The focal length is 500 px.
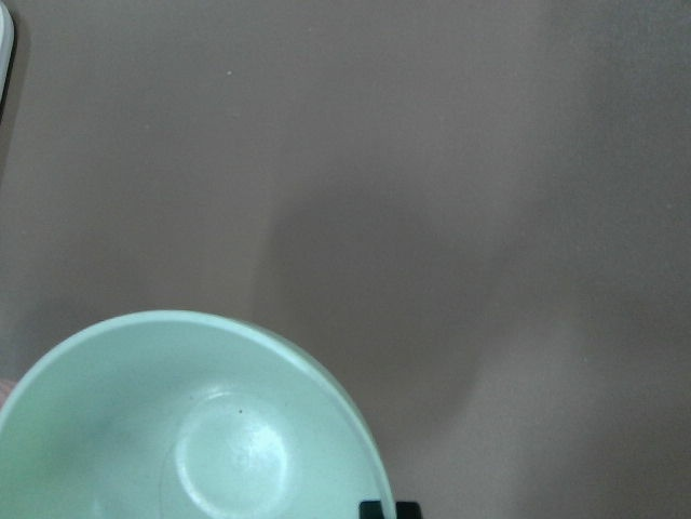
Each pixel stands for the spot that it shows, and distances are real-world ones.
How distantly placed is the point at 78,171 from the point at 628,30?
0.38 m

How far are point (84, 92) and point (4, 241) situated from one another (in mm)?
152

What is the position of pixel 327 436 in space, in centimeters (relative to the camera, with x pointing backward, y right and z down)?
(-18.7, -0.7, 6.7)

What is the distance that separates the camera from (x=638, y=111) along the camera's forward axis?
21.7cm

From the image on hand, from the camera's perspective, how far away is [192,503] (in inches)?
8.06

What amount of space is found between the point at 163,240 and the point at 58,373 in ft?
0.59

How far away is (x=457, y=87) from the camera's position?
25.5 cm

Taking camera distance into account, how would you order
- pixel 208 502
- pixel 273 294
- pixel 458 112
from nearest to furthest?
1. pixel 208 502
2. pixel 458 112
3. pixel 273 294

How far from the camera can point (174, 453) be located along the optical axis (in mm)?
206

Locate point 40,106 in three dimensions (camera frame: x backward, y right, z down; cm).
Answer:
(-41.6, -25.6, -12.7)

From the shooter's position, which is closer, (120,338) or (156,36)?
(120,338)

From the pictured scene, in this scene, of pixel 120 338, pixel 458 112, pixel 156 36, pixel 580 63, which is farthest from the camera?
pixel 156 36

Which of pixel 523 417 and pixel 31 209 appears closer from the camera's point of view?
pixel 523 417

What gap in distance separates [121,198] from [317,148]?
0.17 meters

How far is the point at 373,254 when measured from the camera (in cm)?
27.3

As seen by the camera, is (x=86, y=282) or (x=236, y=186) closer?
(x=236, y=186)

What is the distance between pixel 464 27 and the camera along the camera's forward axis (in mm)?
255

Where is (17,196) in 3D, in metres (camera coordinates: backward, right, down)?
(-0.424, -0.280, -0.053)

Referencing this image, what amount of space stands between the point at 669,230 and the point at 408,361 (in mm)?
133

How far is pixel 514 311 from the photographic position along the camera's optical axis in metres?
0.24

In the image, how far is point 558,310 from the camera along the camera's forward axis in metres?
0.23

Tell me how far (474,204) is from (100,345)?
0.579 ft

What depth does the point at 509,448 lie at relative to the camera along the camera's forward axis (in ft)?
0.77
